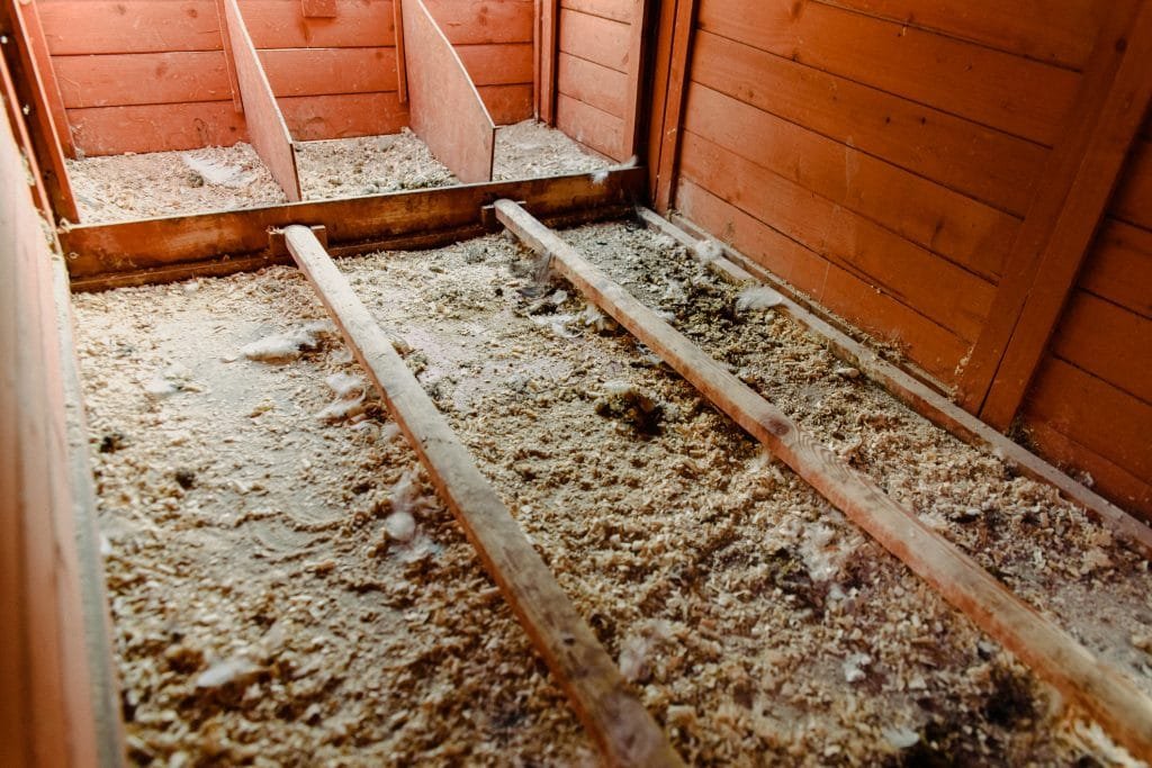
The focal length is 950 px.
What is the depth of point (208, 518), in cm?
100.2
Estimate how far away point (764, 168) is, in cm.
141.9
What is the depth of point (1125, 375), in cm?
103.2
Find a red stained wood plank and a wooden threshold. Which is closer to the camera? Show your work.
Red stained wood plank: pixel (874, 123), depth ≈ 122.9 cm
Wooden threshold: pixel (341, 224), depth ≈ 147.7 cm
Comparison: 122.9 < 147.7
Closer to the camera: red stained wood plank
